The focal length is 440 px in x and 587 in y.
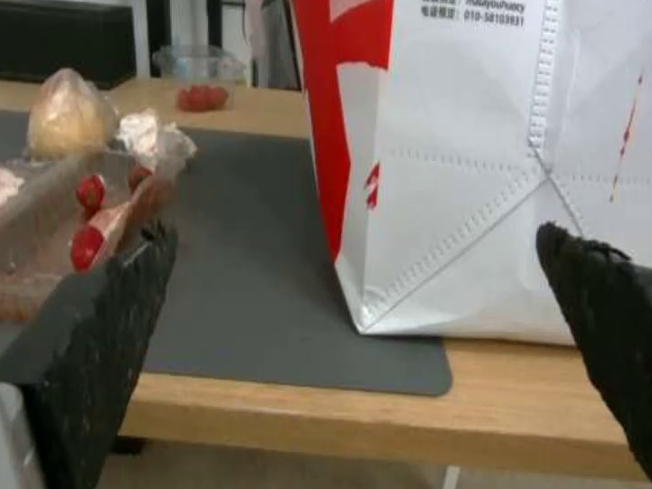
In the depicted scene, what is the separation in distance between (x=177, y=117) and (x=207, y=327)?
42.5cm

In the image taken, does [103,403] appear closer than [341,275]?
Yes

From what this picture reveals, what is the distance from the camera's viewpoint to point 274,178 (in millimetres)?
507

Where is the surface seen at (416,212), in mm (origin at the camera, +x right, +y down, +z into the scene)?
(57, -14, 279)

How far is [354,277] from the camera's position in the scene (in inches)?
11.89

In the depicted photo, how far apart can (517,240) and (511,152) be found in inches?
1.71

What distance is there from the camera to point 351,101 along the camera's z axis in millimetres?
279

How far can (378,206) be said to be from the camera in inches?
11.05

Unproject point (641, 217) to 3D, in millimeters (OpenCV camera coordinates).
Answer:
(198, -13, 276)

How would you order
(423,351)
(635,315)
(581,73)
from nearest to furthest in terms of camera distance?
1. (635,315)
2. (581,73)
3. (423,351)

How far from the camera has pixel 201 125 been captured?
64.5 cm

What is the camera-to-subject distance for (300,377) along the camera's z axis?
27.5cm

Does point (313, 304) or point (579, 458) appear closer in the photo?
point (579, 458)

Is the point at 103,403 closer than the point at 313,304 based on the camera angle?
Yes

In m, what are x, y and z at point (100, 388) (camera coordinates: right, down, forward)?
(-0.048, 0.023, 0.093)

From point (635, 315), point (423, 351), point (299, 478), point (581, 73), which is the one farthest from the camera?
point (299, 478)

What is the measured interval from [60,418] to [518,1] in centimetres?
26.0

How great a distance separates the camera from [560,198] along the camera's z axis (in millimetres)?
270

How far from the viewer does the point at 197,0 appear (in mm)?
1471

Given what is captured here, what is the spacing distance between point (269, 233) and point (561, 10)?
0.261m

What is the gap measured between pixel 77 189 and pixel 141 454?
96.2 centimetres

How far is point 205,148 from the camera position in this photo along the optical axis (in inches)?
22.17

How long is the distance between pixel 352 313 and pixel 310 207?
16.7cm
